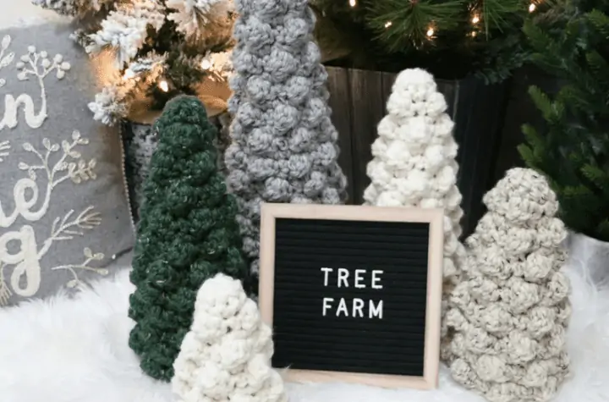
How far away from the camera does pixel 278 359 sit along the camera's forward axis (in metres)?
0.85

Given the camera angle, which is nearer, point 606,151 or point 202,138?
point 202,138

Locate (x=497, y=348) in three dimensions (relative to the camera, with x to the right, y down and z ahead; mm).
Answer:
(230, 175, 795)

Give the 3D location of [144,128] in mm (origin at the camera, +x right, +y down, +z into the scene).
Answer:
(-259, -118, 1081)

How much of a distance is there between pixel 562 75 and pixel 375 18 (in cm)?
32

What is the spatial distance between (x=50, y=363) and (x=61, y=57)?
0.46 metres

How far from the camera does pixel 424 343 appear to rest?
830 mm

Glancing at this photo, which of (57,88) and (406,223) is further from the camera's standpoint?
(57,88)

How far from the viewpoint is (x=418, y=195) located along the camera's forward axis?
0.85 meters

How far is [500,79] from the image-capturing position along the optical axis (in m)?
1.22

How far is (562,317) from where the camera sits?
801 millimetres

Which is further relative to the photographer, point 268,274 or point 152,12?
point 152,12

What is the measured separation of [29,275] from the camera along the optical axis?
101cm

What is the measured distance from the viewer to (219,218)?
32.3 inches

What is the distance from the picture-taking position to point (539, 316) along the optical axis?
2.55 feet

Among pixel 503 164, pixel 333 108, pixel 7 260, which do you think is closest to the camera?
pixel 7 260

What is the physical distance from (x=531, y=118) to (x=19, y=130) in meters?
1.04

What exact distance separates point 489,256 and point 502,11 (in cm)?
47

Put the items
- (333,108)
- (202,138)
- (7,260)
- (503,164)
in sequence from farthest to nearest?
(503,164) > (333,108) > (7,260) > (202,138)

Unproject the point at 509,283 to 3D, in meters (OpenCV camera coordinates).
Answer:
(0.24, 0.10, 0.79)

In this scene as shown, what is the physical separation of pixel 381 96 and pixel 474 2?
0.75 ft

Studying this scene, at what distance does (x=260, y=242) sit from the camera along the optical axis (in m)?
0.85

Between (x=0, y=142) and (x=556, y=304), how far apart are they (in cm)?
81
